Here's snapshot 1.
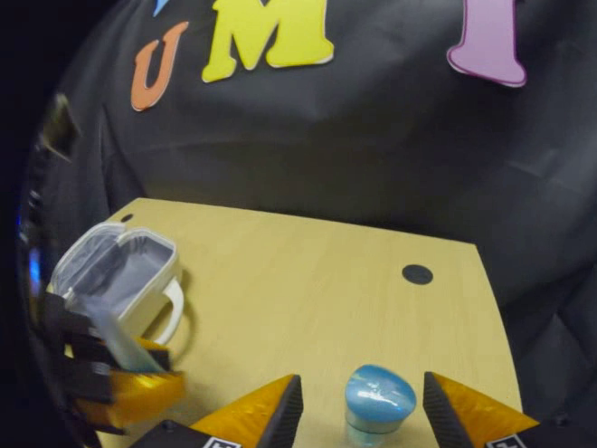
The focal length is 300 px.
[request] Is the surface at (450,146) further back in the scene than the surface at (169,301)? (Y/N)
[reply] Y.
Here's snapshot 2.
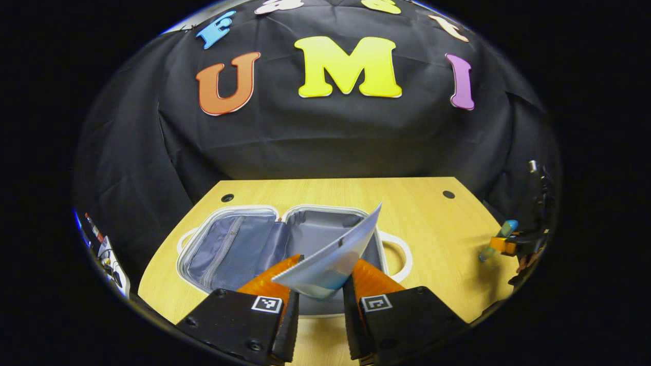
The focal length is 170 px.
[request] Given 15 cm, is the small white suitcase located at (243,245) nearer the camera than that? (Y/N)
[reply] N.
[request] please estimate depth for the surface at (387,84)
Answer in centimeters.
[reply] 39.6
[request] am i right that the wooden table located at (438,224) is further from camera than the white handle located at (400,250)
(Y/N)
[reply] Y.
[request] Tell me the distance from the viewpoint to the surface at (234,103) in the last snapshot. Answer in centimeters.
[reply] 45.0
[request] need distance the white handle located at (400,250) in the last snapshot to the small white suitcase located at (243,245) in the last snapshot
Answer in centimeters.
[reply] 33.6
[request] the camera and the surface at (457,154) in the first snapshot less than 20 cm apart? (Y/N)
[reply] N.
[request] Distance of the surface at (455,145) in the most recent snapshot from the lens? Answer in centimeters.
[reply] 48.2
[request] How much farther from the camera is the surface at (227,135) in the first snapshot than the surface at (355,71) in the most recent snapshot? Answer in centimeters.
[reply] 31.4
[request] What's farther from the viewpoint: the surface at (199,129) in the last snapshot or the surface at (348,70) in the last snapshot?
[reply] surface at (199,129) in the last snapshot
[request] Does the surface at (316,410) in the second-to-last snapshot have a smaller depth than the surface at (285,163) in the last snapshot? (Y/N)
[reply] Y.
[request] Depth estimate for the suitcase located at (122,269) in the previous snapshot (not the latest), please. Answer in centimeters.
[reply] 47.4
